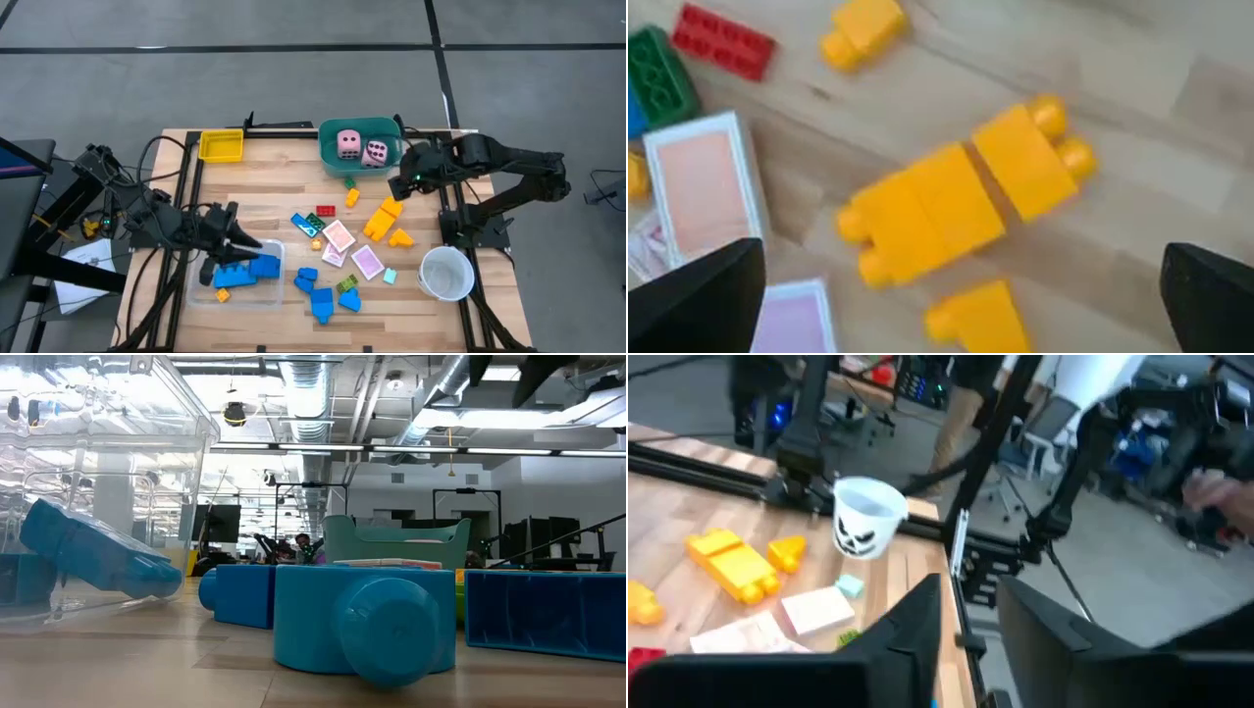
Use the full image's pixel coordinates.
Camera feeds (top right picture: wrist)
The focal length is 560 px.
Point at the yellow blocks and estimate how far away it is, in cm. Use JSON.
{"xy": [957, 209], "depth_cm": 34.3}
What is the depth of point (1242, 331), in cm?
8.4
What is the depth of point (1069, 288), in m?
0.36
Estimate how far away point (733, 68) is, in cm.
37.4
